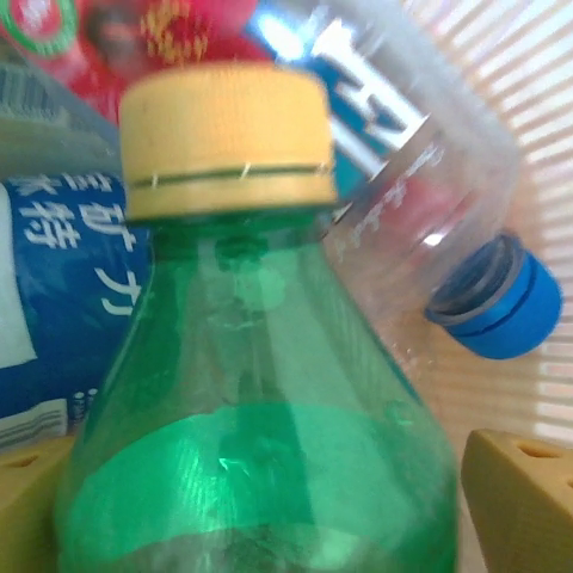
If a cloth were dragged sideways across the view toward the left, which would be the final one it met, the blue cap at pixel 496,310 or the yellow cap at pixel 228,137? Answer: the yellow cap
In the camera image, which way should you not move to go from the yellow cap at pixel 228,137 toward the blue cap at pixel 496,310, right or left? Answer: left
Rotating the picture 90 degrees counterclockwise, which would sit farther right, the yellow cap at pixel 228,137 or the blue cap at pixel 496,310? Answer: the blue cap
